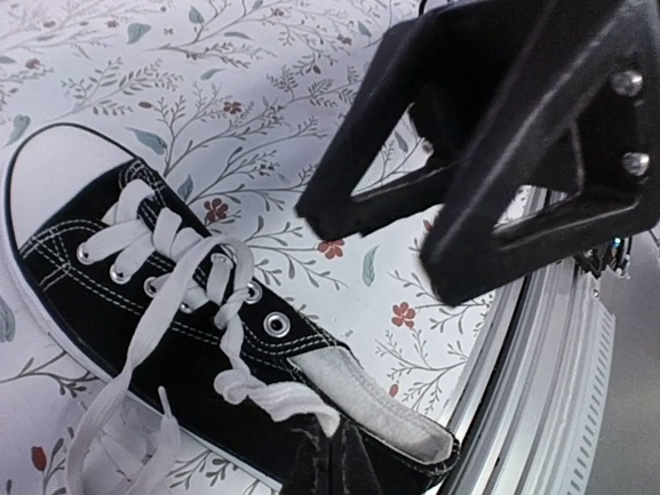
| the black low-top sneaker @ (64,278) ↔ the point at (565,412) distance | 35.2 cm |
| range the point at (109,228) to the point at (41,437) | 10.2 cm |
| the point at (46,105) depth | 19.7 cm |
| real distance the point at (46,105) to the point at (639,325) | 64.5 cm |
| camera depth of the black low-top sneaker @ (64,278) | 13.7 cm |
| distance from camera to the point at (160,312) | 13.1 cm |
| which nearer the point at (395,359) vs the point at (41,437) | the point at (41,437) |
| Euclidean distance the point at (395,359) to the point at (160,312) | 14.3 cm |
